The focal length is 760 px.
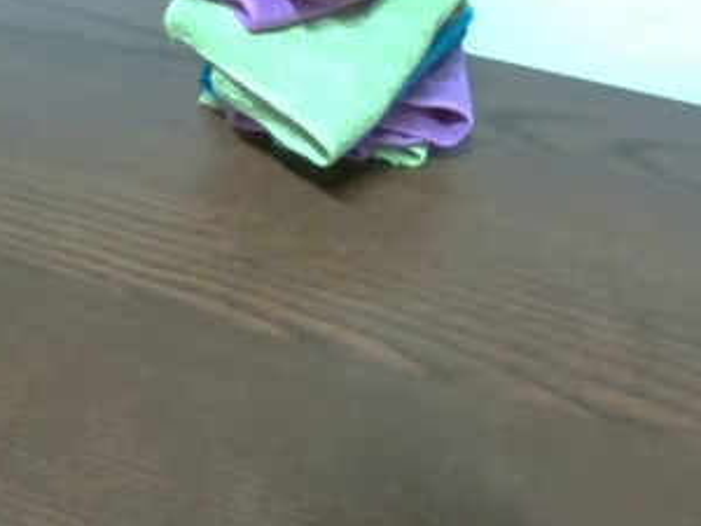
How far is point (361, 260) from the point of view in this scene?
383 mm

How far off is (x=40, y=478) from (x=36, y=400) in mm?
37

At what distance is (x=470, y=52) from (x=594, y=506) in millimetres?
431

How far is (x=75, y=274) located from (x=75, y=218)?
4.4cm

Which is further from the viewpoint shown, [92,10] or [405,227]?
[92,10]

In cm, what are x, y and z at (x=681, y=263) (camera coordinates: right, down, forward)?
(18.0, 0.0, 41.3)

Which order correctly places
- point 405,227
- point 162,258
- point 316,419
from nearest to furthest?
point 316,419
point 162,258
point 405,227

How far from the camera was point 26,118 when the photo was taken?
453 mm

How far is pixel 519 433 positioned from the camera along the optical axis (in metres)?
0.305

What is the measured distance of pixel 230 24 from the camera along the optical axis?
39.3 centimetres

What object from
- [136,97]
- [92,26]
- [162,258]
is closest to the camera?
[162,258]

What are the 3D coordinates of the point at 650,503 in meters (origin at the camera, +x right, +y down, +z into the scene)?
(0.115, 0.093, 0.285)

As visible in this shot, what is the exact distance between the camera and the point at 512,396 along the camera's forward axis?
32.1 centimetres

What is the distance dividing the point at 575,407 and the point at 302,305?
0.425ft

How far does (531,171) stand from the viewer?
0.472 meters

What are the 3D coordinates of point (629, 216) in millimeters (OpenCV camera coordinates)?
(163, -27, 446)

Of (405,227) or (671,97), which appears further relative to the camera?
(671,97)

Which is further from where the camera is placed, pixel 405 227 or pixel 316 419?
pixel 405 227

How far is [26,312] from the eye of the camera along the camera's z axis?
0.328 meters

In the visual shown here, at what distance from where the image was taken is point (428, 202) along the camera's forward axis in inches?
17.03

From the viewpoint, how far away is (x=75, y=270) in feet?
1.160

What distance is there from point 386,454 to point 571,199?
228 mm

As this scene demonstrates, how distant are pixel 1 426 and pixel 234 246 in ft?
0.466
